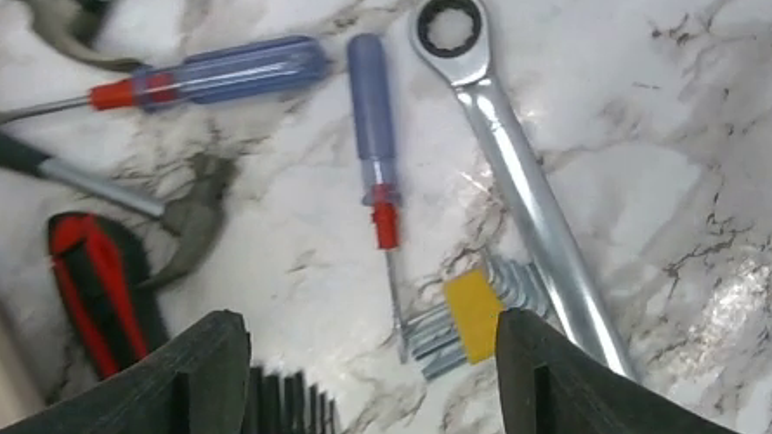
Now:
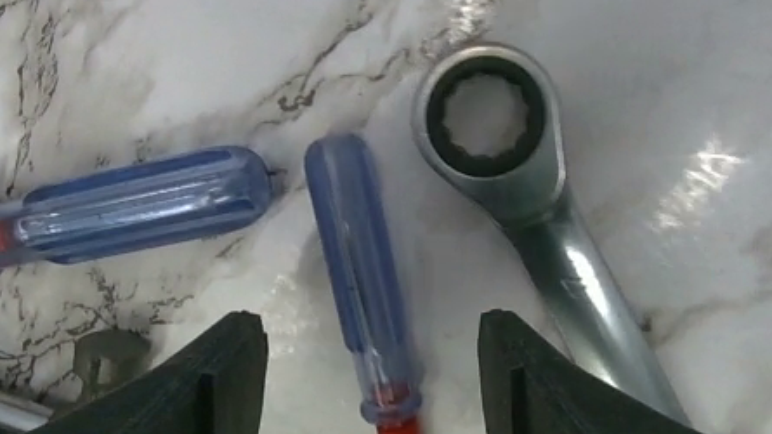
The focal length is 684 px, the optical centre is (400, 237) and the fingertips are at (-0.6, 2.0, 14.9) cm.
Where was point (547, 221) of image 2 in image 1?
[480, 87]
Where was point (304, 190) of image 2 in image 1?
[344, 72]
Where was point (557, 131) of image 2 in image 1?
[486, 32]
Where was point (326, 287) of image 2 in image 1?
[350, 123]
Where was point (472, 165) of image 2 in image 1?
[439, 52]
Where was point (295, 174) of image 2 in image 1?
[341, 62]
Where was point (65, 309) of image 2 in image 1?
[186, 145]
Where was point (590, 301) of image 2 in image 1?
[508, 143]
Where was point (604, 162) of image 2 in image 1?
[516, 60]
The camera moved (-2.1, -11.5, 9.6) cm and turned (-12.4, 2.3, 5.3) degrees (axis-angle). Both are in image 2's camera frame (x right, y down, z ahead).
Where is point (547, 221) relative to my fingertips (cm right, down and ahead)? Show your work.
Same point in image 1: (480, 87)
Lens distortion: small
With the camera's turn undone = (480, 87) rotated by (12.4, -2.3, -5.3) degrees = (435, -84)
Parallax in y = -84 - 221 = -305 px
Pixels from centre = -84 - 237 = -321 px
Depth = (focal length * move down - pixels from centre * move ahead) / parallax = (684 * (-11.5) - (-321) * 9.6) / (-305) = (-7866 - (-3081.6)) / (-305) = -4784.4 / (-305) = 15.7 cm
Right of the camera = (x - centre x) * depth / focal length = (547 - 400) * 15.7 / 684 = 3.4 cm
Down from the camera = (y - centre y) * depth / focal length = (221 - 237) * 15.7 / 684 = -0.4 cm
From the fingertips = (right, down, depth) - fingertips = (3.4, -0.4, 15.7) - (-0.6, 2.0, 14.9) = (4.0, -2.4, 0.8) cm
Between the fingers? no
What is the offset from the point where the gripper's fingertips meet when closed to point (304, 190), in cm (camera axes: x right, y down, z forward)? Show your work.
Same point in image 1: (344, 72)
Lens distortion: small
With the camera's turn undone = (344, 72) rotated by (12.4, -2.3, -5.3) degrees = (287, -89)
Parallax in y = -89 - 190 = -279 px
Pixels from centre = -89 - 237 = -326 px
Depth = (focal length * move down - pixels from centre * move ahead) / parallax = (684 * (-11.5) - (-326) * 9.6) / (-279) = (-7866 - (-3129.6)) / (-279) = -4736.4 / (-279) = 17.0 cm
Right of the camera = (x - centre x) * depth / focal length = (304 - 400) * 17.0 / 684 = -2.4 cm
Down from the camera = (y - centre y) * depth / focal length = (190 - 237) * 17.0 / 684 = -1.2 cm
From the fingertips = (right, down, depth) - fingertips = (-2.4, -1.2, 17.0) - (-0.6, 2.0, 14.9) = (-1.8, -3.2, 2.1) cm
Between the fingers? no
